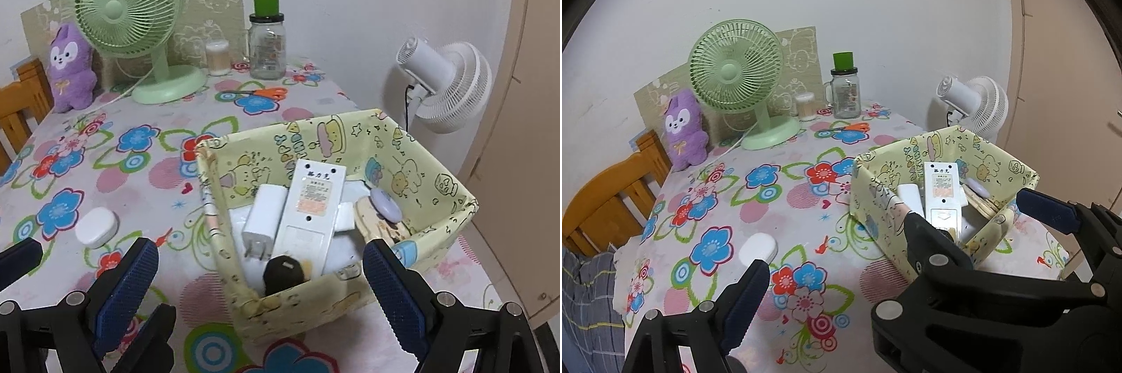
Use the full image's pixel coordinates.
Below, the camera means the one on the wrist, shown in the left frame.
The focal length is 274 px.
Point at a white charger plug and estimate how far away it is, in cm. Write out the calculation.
Location: (264, 213)
Opposite edges: (252, 257), (272, 184)
Size in pixels = √((272 − 252)² + (257 − 184)²) = 76 px
Real size ≈ 6.7 cm
Distance = focal length × real size ÷ size in pixels = 274 × 6.7 ÷ 76 = 24.2 cm
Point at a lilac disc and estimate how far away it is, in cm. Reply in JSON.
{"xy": [385, 207], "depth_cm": 23.5}
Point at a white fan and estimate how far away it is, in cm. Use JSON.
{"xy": [448, 85], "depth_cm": 57.5}
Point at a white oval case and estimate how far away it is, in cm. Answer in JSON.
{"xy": [95, 227], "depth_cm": 26.3}
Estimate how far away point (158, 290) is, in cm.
22.6
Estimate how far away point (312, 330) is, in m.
0.194
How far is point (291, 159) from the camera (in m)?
0.265
